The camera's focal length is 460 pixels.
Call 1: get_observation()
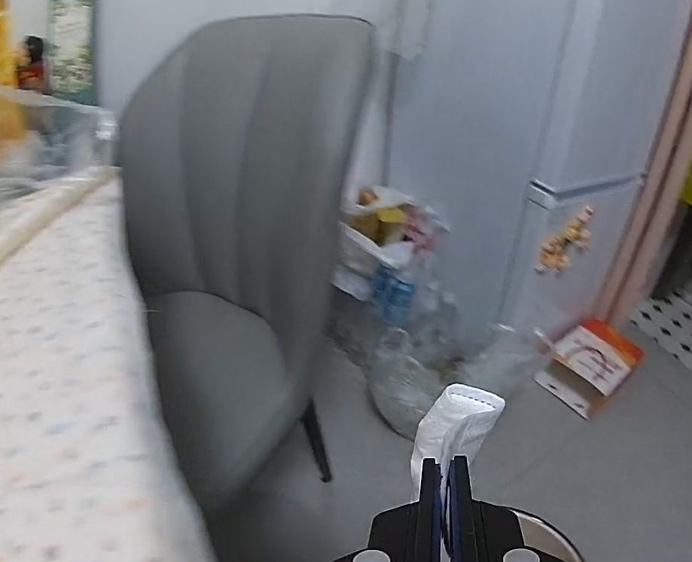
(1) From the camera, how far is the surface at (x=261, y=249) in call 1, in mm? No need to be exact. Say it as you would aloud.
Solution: six hundred eighty-two millimetres
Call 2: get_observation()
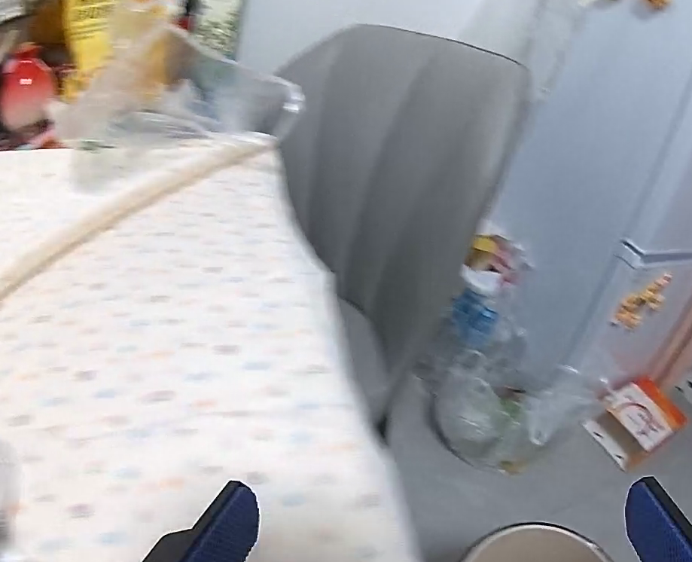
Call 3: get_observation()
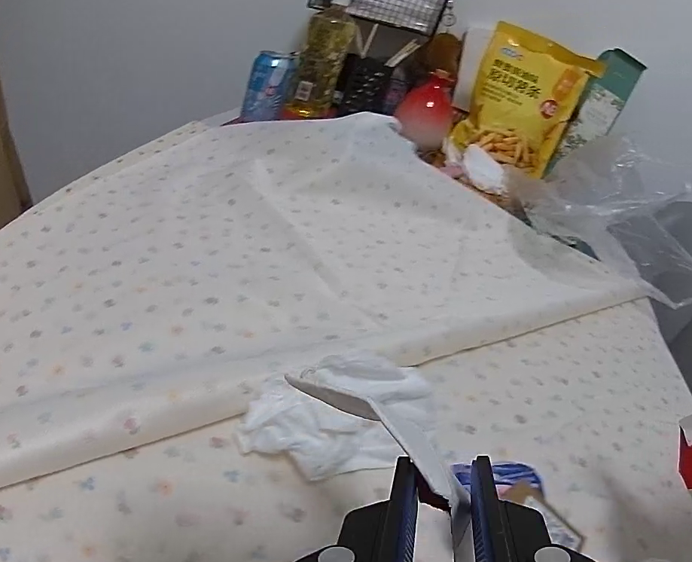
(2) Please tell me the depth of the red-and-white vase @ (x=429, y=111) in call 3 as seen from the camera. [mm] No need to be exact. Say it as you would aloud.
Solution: seven hundred thirty-four millimetres
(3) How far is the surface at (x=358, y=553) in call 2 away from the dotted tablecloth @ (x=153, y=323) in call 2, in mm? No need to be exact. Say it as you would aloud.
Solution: one hundred eighty-seven millimetres
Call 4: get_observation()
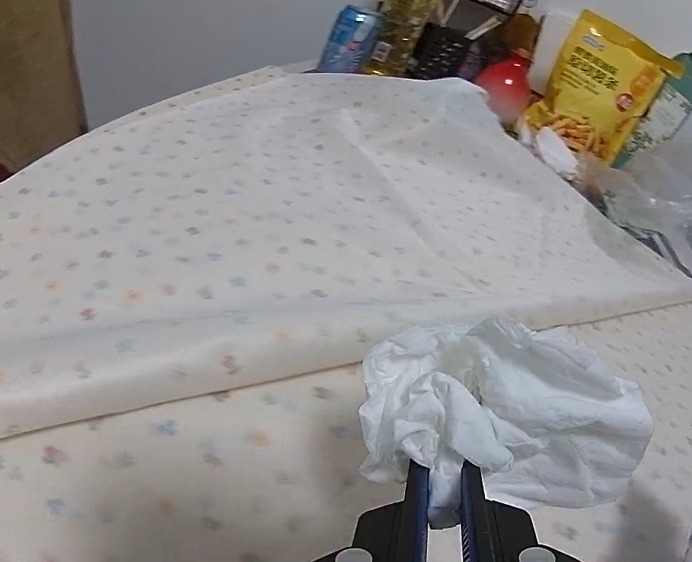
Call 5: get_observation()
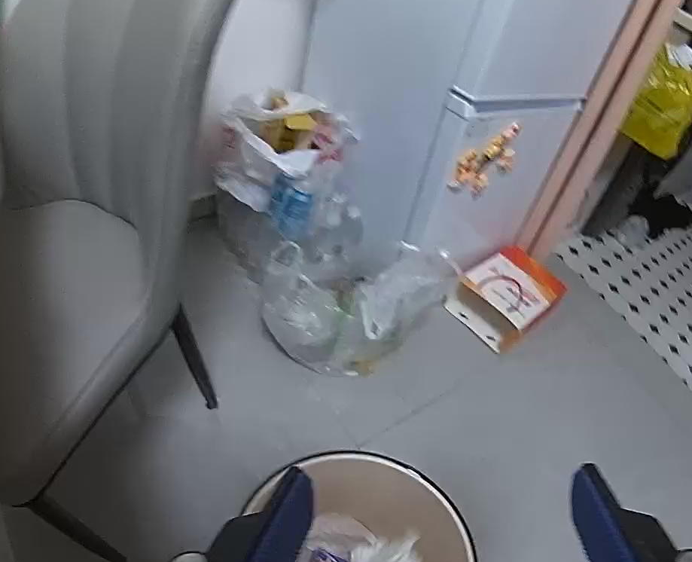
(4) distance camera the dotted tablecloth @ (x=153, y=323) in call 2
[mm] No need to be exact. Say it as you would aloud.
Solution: two hundred seventy-seven millimetres
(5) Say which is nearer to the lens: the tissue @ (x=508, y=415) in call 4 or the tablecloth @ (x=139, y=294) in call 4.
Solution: the tissue
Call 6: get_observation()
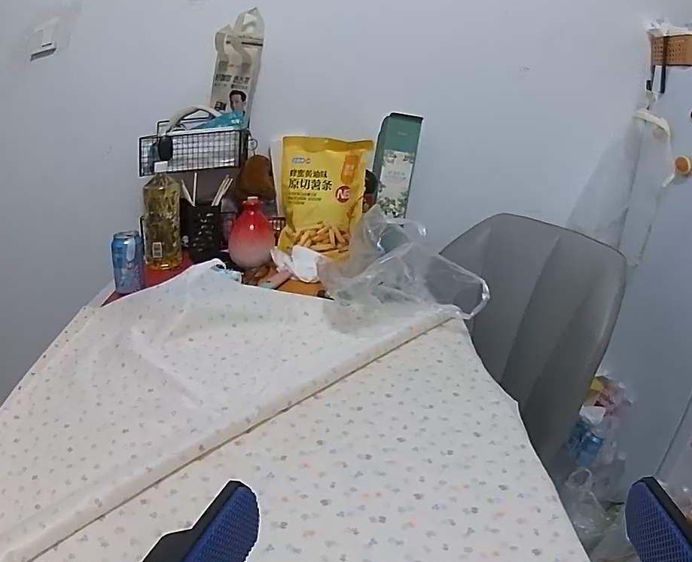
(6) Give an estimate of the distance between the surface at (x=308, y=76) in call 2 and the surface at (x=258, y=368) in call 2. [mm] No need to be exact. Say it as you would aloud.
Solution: six hundred thirty-three millimetres
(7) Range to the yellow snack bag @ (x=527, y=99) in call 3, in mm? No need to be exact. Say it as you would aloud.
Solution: seven hundred twenty millimetres
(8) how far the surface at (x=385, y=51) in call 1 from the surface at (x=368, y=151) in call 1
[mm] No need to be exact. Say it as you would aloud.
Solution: two hundred seventy-five millimetres
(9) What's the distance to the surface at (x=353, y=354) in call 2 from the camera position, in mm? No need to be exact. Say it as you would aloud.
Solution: six hundred ninety-two millimetres
